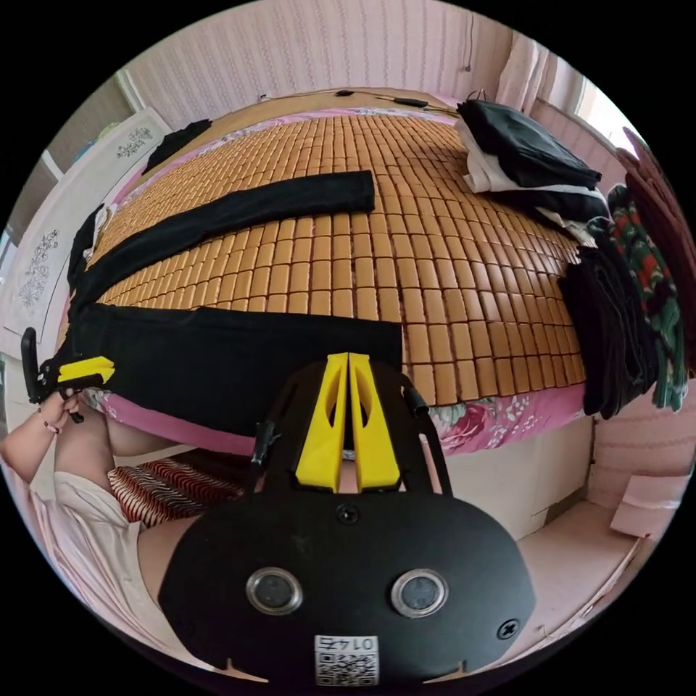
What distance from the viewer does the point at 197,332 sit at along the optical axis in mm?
207

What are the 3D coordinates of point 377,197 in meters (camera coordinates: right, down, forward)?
(0.041, -0.232, 0.246)

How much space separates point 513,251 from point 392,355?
0.831ft

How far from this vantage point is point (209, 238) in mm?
254

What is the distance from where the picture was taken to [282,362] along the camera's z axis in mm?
196

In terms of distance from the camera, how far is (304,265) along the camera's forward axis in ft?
0.727

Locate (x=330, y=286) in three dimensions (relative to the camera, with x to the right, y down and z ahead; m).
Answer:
(-0.021, -0.075, 0.213)

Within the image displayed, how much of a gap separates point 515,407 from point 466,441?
0.222 ft

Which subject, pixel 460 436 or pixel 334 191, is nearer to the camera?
pixel 460 436

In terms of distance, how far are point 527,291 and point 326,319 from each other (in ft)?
0.876

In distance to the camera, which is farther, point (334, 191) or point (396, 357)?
point (334, 191)

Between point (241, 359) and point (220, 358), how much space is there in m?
0.029

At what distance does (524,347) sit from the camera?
18.6 centimetres

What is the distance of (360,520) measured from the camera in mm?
42

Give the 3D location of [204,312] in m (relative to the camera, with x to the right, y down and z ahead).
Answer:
(-0.181, -0.054, 0.212)

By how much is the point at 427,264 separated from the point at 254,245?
0.227 meters

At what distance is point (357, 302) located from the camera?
0.208m

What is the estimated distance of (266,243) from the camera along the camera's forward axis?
0.236 metres

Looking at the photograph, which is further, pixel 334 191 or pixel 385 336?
pixel 334 191

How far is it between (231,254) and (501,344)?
362mm

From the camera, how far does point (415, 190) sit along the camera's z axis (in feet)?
0.812
